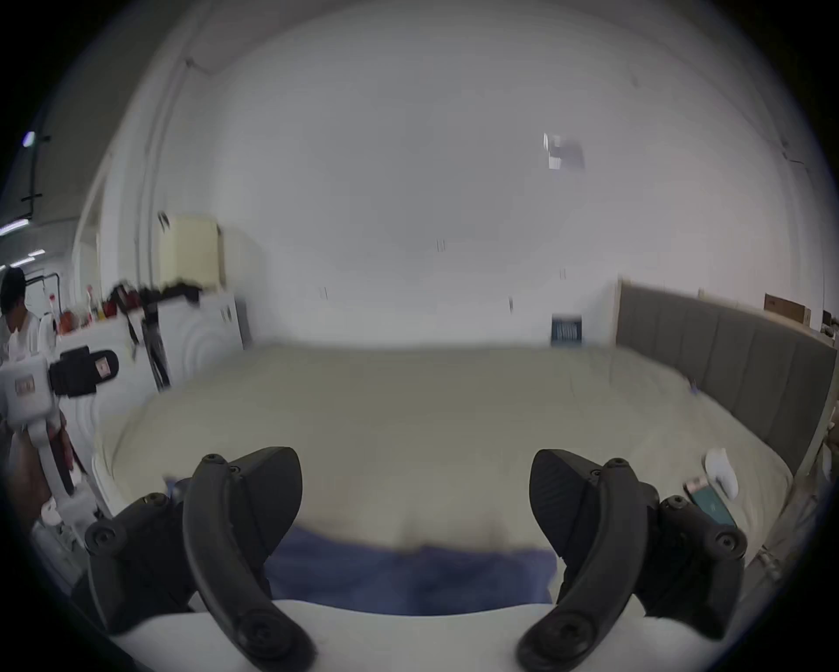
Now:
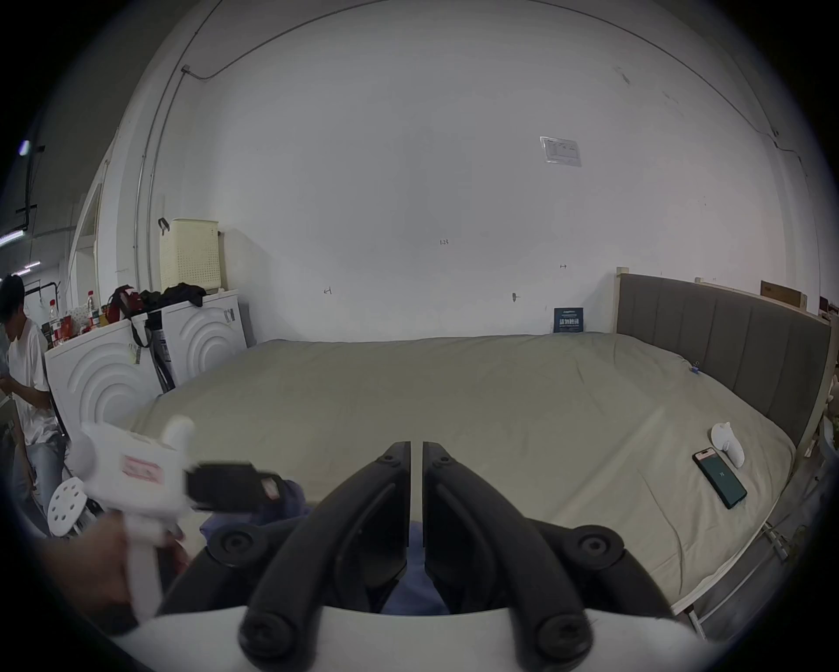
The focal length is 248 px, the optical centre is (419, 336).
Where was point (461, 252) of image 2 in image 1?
[458, 258]
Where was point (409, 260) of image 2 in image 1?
[405, 265]
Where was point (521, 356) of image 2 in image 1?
[514, 368]
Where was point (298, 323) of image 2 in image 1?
[294, 325]
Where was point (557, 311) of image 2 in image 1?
[555, 320]
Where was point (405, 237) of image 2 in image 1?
[402, 241]
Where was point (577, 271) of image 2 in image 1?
[577, 281]
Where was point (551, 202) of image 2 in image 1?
[552, 209]
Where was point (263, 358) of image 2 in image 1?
[257, 359]
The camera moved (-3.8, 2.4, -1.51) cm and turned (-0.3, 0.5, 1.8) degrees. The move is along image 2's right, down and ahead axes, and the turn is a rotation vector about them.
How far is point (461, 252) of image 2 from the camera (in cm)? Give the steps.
In image 1: (458, 258)
Lens distortion: small
Without the rotation = (458, 258) rotated by (0.3, -0.5, -1.8) degrees = (453, 256)
Shift in x = 453 - 461 = -8 px, too small to triangulate
Depth by eye: about 114.5 cm
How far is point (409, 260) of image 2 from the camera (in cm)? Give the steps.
In image 1: (405, 265)
Lens distortion: small
Without the rotation = (405, 265) rotated by (0.3, -0.5, -1.8) degrees = (401, 264)
Shift in x = 401 - 409 = -8 px, too small to triangulate
Depth by eye: about 118.6 cm
